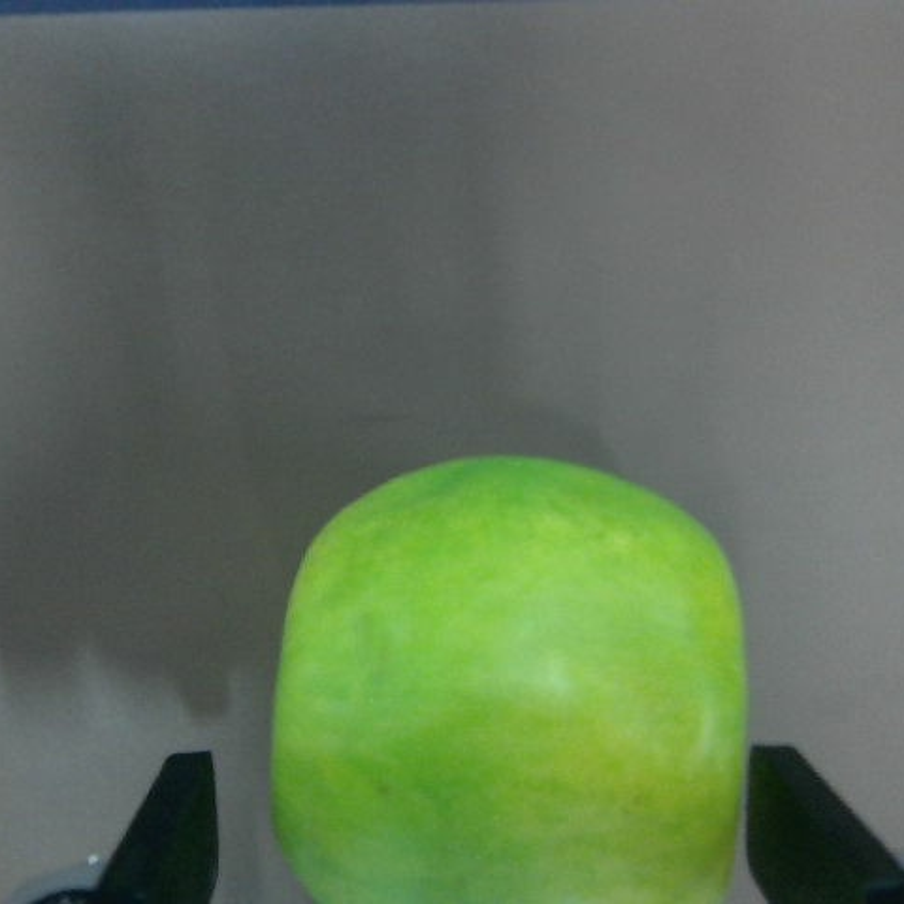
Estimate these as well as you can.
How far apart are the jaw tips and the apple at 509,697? About 33 mm.
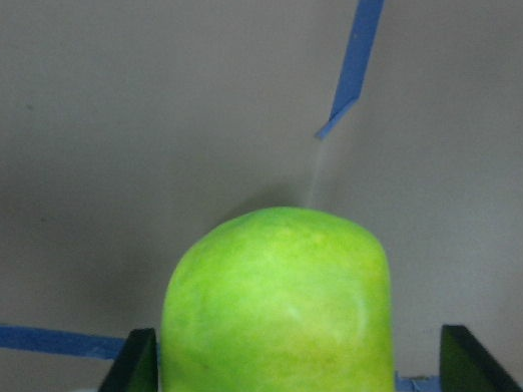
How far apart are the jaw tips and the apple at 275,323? About 23 mm.
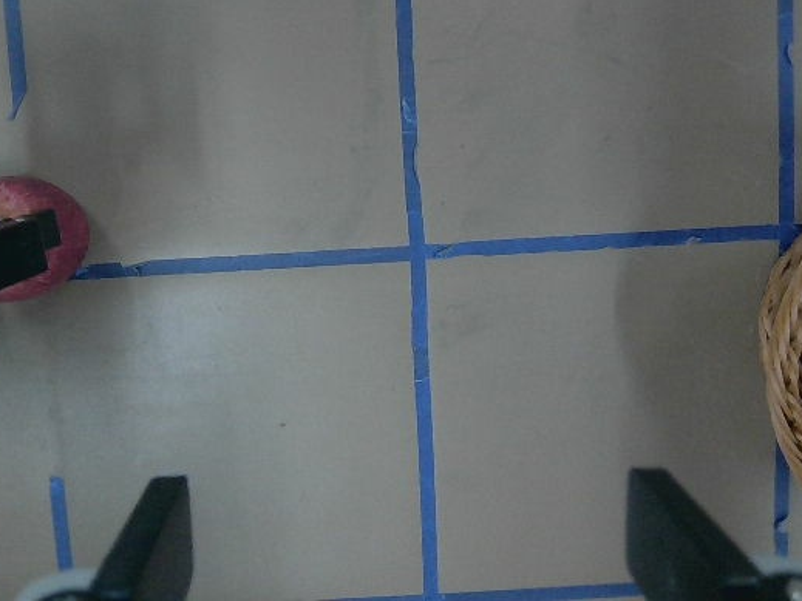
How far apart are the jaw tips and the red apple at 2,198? About 335 mm.
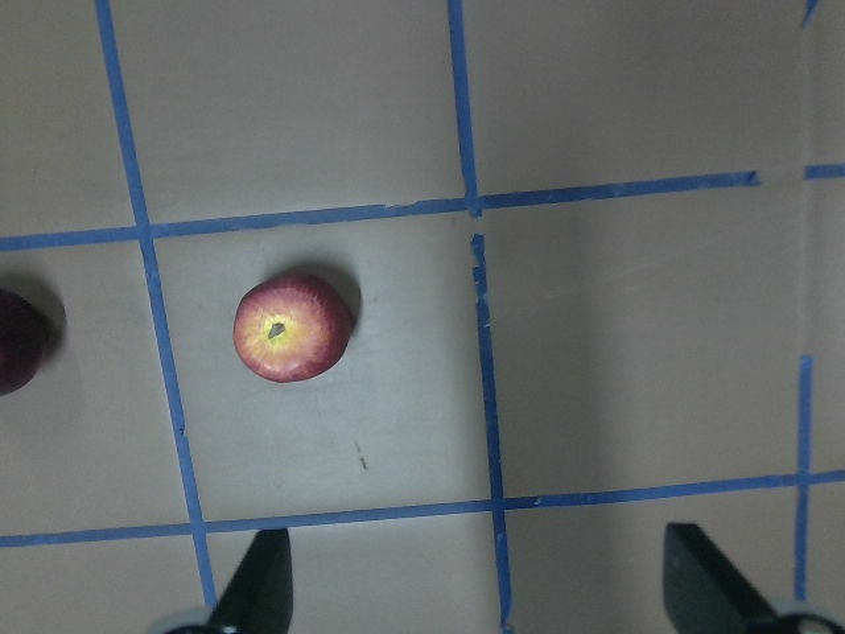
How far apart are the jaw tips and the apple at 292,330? About 262 mm.
